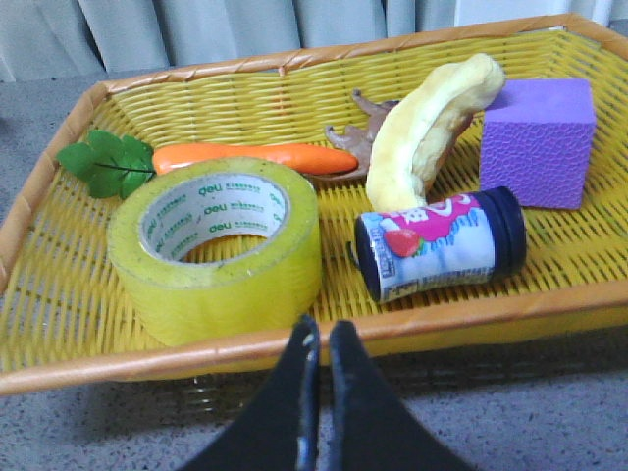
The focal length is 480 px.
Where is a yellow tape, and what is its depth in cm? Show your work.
Location: (256, 289)
Opposite edges: (113, 265), (318, 232)
Size in the image = sqrt((318 - 113)^2 + (265 - 232)^2) = 208 px
Physical size ≈ 10.0 cm
Depth = focal length * physical size / size in the image = 480 * 10.0 / 208 = 23.1 cm
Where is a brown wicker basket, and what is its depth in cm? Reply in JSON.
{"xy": [71, 329], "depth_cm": 24.3}
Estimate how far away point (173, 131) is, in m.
0.402
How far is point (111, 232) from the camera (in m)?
0.251
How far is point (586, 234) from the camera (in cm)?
29.3
